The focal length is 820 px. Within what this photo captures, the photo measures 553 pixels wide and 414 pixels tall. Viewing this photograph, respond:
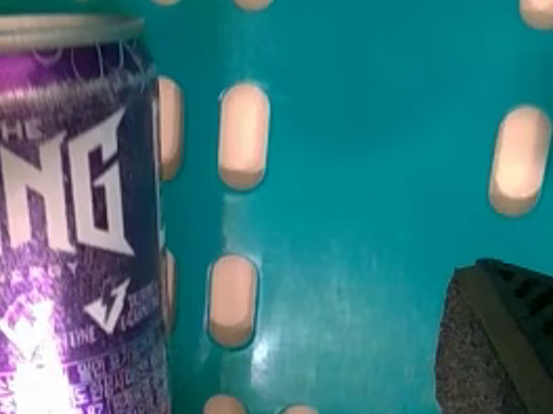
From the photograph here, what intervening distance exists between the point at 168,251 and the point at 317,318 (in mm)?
36

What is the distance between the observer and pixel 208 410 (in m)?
0.189

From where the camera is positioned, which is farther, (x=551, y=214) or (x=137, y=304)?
(x=551, y=214)

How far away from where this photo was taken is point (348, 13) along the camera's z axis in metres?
0.161

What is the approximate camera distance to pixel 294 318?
181 millimetres

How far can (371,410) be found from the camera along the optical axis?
186mm

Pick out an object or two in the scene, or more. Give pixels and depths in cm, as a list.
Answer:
- purple can [34,379]: 13.0 cm

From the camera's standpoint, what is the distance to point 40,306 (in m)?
0.127

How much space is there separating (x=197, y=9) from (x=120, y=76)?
0.136 ft

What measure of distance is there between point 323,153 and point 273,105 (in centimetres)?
1.4

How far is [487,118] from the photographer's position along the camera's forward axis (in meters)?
0.165

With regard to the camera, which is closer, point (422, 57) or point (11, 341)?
point (11, 341)

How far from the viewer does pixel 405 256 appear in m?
0.175

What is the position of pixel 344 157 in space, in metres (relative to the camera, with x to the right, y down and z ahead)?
(0.014, -0.010, 0.169)

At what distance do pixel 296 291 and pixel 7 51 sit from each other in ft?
0.285

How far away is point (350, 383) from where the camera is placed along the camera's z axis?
0.184 m

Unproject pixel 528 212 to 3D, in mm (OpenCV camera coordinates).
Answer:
(51, 1, 170)
